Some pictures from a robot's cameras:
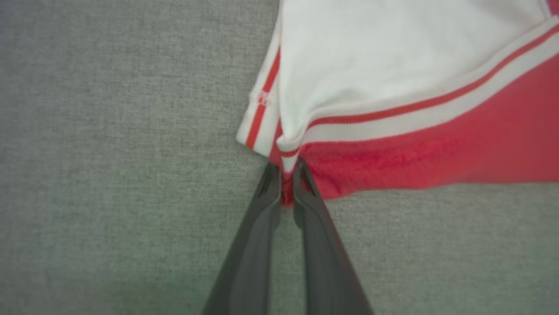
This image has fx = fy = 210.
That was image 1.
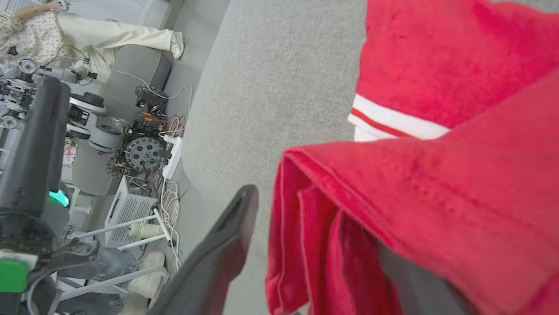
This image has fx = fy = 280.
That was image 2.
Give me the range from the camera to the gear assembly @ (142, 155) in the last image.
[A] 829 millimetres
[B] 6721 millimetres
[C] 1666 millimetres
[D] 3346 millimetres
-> C
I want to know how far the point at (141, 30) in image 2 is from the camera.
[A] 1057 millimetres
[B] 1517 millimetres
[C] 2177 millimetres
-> C
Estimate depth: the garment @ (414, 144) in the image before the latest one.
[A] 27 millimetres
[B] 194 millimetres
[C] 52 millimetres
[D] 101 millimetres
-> D
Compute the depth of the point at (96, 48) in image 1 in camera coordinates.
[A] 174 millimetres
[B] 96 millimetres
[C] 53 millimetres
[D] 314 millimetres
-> B
